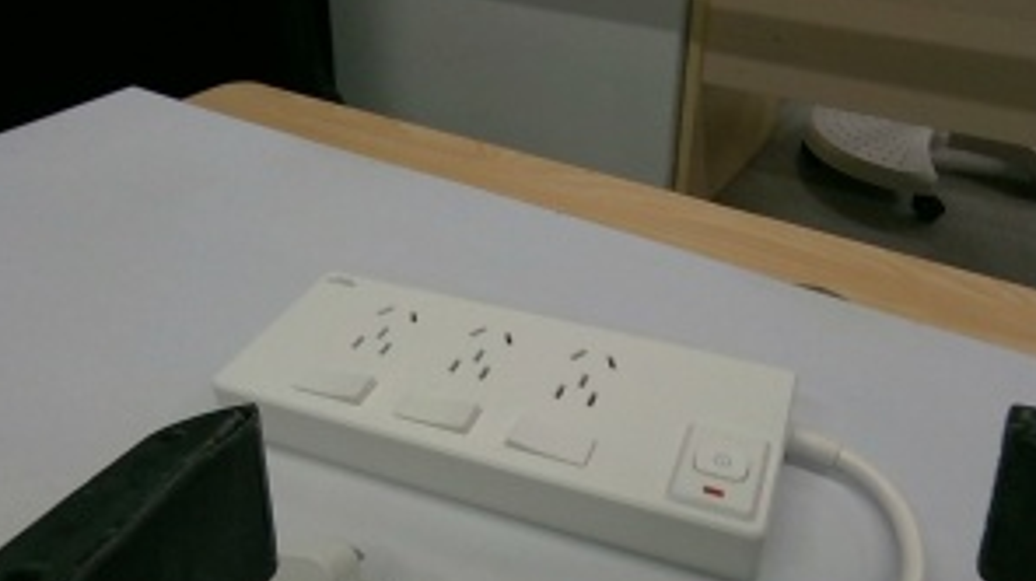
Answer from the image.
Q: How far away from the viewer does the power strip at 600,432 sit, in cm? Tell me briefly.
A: From the lens, the power strip at 600,432 is about 26.6 centimetres away.
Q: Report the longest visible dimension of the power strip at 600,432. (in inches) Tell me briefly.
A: A ruler laid along the power strip at 600,432 would read about 8.3 inches.
